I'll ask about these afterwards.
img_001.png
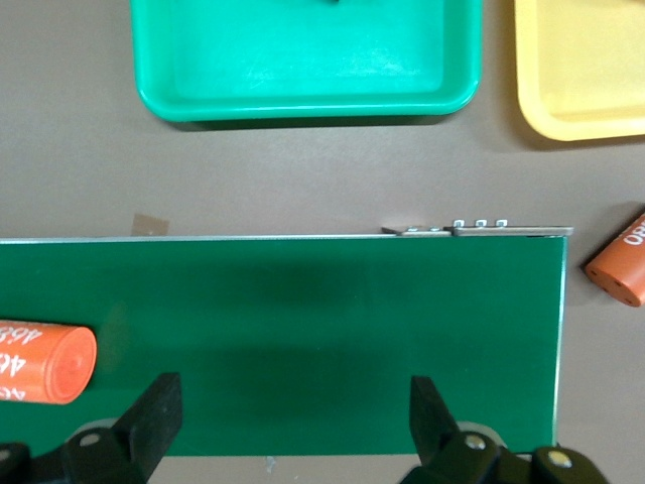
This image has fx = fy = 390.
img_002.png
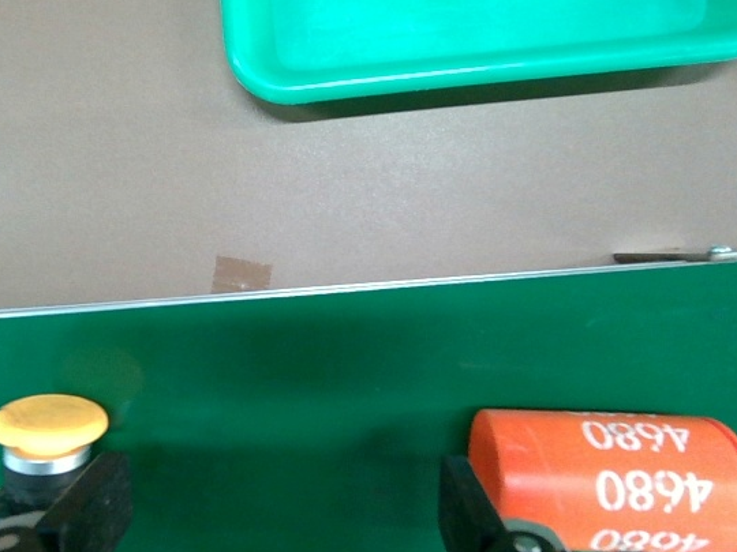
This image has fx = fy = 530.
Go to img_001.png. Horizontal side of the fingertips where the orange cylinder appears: left
